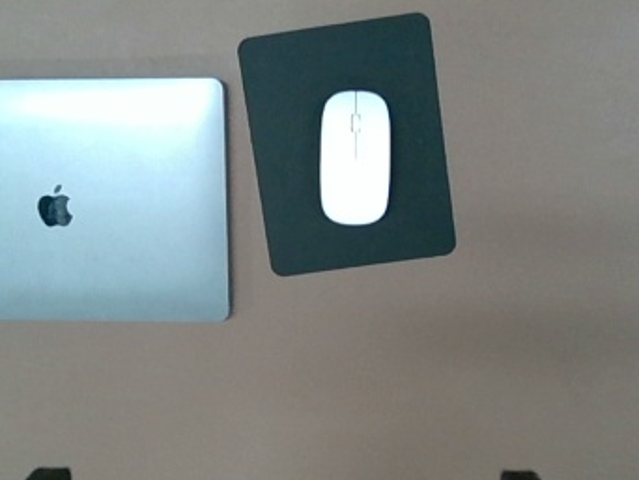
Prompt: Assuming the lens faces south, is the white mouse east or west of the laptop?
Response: west

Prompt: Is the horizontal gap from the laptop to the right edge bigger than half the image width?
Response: yes

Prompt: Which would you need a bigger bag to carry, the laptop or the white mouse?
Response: the laptop

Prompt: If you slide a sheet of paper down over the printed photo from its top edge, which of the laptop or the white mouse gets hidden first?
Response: the white mouse

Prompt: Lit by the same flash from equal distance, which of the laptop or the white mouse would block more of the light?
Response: the laptop

